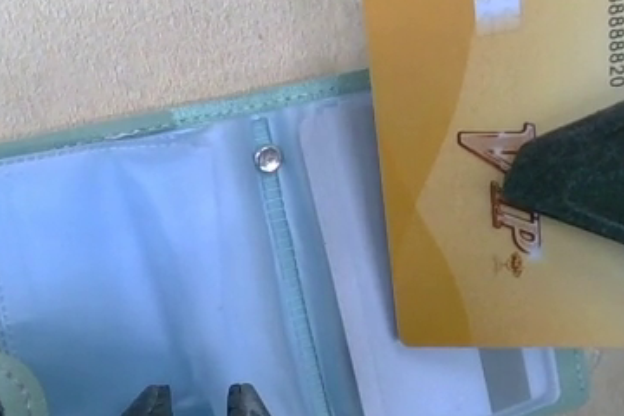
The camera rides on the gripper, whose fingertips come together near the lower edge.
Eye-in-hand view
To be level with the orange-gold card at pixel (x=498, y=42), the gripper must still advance 2in.
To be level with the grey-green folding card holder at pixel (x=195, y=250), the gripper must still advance 1in.
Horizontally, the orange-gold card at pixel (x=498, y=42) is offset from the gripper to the right.
